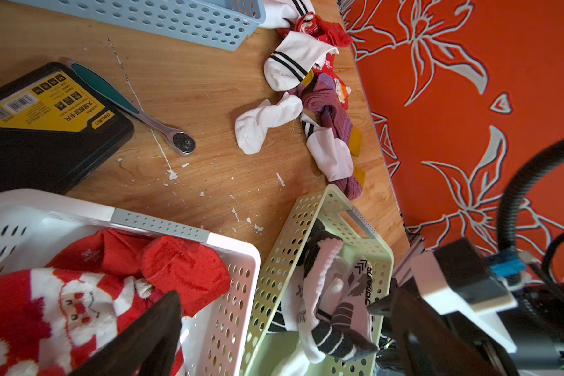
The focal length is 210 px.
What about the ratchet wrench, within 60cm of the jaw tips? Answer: yes
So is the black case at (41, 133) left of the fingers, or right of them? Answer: left
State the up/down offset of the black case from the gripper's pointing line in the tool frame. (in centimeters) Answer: up 3.4cm
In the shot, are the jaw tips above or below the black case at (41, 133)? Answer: below
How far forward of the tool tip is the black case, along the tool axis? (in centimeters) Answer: 13.1cm
